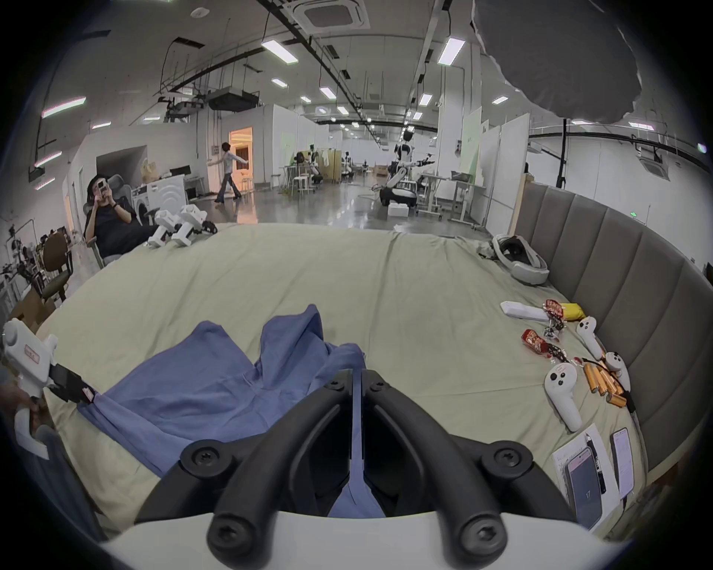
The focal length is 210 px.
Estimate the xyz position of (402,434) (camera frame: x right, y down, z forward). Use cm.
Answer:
(1.6, 5.2, 6.1)

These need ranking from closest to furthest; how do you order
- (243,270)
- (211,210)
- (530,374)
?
(530,374)
(243,270)
(211,210)

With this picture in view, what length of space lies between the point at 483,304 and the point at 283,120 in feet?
25.739

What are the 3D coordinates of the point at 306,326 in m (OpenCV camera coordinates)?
(-0.080, 0.066, 0.330)

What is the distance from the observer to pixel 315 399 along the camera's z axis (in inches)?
3.09

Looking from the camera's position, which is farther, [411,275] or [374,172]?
[374,172]

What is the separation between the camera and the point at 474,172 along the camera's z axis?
283.4 cm

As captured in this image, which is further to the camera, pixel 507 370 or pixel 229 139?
pixel 229 139

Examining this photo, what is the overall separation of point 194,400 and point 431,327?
427 millimetres

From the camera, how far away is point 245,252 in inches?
25.76

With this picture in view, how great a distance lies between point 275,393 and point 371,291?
12.18 inches

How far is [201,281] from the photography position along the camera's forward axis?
483 millimetres

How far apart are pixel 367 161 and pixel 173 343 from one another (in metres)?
7.027

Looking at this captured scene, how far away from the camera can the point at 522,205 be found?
72.6 cm

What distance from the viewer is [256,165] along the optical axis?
5.796 metres

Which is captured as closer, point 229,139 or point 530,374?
point 530,374

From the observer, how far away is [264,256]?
630 millimetres

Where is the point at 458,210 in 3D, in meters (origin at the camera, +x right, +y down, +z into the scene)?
(2.197, -1.609, 4.042)

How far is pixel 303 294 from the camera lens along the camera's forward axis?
46.4cm

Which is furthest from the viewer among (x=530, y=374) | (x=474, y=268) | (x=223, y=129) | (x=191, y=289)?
(x=223, y=129)

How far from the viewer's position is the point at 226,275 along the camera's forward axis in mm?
517

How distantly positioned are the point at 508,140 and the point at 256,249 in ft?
10.658

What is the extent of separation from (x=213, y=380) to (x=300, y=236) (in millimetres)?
640
